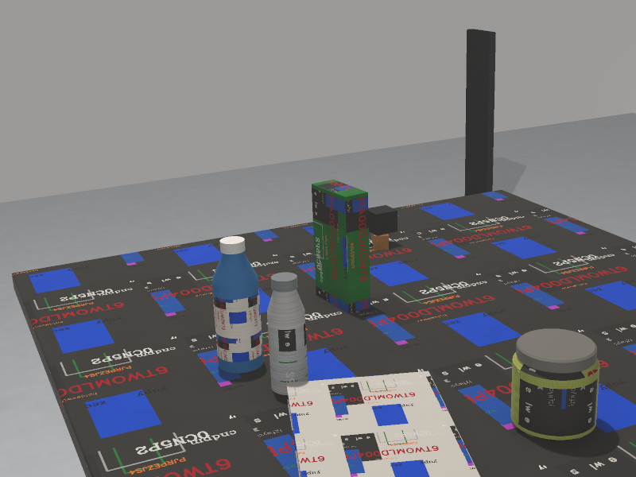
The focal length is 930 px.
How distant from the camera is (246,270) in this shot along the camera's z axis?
112.5cm

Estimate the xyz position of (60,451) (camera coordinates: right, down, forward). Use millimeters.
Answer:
(-751, 619, 2721)

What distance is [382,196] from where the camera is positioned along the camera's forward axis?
16.810 ft

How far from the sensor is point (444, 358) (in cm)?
117.0

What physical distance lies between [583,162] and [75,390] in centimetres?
496.0

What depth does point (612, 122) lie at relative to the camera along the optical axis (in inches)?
265.10

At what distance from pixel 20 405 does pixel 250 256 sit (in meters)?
1.742

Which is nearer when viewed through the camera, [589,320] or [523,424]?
[523,424]

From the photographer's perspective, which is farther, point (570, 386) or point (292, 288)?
point (292, 288)

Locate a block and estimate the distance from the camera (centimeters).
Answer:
(382, 220), 155.3 centimeters

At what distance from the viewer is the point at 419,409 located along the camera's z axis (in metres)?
1.006

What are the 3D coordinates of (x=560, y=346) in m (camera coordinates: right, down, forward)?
(0.252, 0.112, 0.973)

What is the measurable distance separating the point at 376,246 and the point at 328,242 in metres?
0.254

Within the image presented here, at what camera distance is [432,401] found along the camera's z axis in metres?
1.020

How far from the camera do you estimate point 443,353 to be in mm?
1183

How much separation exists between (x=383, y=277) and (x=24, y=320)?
8.386ft

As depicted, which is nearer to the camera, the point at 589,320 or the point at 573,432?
the point at 573,432

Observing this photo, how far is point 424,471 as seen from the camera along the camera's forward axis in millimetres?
892
